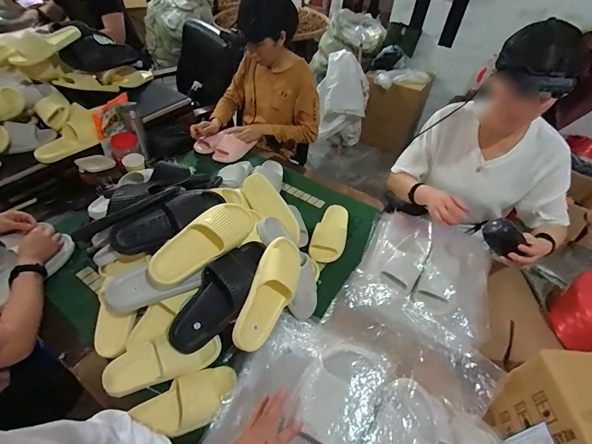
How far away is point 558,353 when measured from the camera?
1.882 ft

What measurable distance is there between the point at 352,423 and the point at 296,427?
0.079m

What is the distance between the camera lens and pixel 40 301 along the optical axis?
0.774 metres

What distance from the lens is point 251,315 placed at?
0.666 m

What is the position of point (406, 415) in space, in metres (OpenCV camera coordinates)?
(0.163, 0.285, 0.476)

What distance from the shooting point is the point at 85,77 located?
115.4cm

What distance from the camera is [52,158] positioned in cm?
100.9

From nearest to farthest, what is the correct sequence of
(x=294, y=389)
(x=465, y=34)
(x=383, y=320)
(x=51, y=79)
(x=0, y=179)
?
(x=294, y=389) → (x=383, y=320) → (x=0, y=179) → (x=51, y=79) → (x=465, y=34)

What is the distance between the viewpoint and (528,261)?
31.47 inches

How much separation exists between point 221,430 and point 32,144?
1.070m

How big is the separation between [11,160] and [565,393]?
1.454 meters

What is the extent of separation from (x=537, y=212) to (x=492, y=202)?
11.8 cm

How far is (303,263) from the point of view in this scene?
81.4 centimetres

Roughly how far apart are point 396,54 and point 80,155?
1.886 meters

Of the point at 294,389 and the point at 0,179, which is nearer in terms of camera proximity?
the point at 294,389

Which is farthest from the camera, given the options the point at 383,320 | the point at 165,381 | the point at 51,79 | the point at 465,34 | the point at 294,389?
the point at 465,34

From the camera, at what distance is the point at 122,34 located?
163.5cm

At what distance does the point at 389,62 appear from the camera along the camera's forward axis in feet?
6.845

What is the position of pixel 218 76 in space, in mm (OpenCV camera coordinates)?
(-400, -745, 1656)

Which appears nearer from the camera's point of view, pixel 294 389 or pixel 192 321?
pixel 294 389

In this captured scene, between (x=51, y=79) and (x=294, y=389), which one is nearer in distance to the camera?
(x=294, y=389)

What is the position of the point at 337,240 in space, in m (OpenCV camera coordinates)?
(0.123, 0.053, 0.953)

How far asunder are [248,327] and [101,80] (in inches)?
44.86
